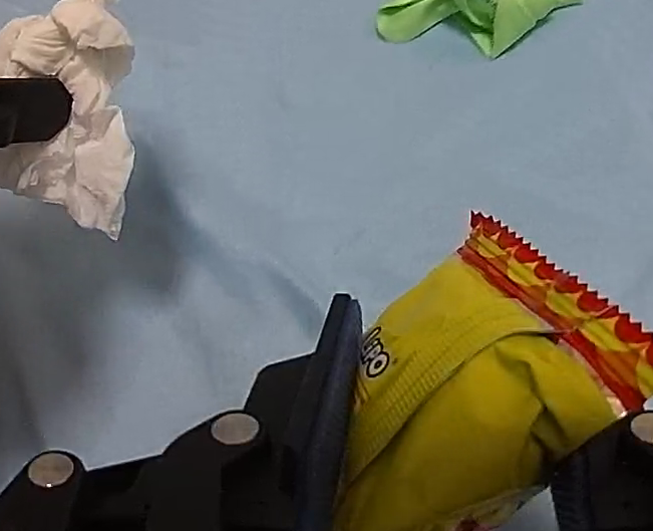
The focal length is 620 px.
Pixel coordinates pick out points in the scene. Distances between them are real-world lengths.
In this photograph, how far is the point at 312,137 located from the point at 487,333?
0.565ft

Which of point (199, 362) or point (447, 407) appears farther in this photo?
point (199, 362)

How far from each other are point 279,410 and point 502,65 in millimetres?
207

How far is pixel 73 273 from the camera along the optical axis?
24.6 centimetres

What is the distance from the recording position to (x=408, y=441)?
0.301 ft

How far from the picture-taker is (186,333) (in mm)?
227

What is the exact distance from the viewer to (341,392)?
10.0 cm

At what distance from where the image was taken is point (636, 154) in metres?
0.221

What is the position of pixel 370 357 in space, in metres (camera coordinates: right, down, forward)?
(0.008, 0.017, 0.112)

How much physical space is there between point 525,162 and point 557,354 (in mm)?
157

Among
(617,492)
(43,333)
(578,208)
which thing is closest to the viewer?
(617,492)

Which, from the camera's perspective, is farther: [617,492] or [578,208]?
[578,208]

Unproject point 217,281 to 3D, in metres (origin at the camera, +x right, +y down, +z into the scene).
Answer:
(-0.041, 0.007, 0.232)

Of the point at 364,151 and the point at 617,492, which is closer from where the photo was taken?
the point at 617,492

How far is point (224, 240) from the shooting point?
238mm

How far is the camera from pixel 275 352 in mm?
217

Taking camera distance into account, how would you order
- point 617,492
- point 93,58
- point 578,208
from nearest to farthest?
point 617,492
point 93,58
point 578,208

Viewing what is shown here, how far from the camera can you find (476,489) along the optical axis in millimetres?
85

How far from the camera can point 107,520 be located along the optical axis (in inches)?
2.96

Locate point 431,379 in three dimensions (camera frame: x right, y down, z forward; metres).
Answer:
(0.016, 0.018, 0.094)

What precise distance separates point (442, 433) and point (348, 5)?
9.57 inches

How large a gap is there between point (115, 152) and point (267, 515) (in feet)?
0.417
